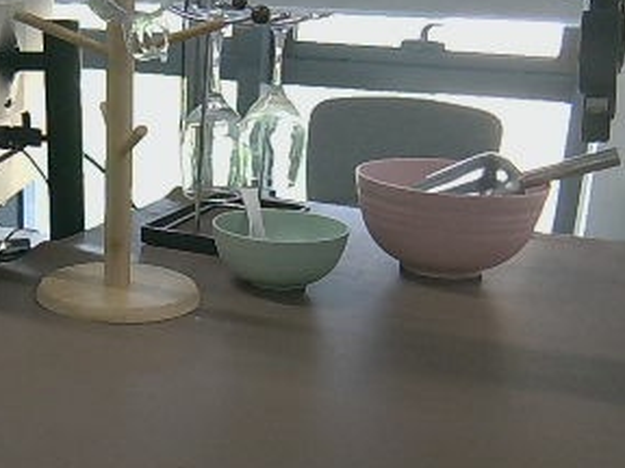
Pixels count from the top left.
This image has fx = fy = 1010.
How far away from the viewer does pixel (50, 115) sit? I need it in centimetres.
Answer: about 114.7cm
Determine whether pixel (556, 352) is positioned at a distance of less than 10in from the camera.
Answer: no
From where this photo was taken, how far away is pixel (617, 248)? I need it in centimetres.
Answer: about 123.0cm
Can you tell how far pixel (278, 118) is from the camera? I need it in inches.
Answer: about 50.3in
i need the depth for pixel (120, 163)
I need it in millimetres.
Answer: about 881mm
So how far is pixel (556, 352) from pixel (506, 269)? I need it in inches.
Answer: about 10.1in
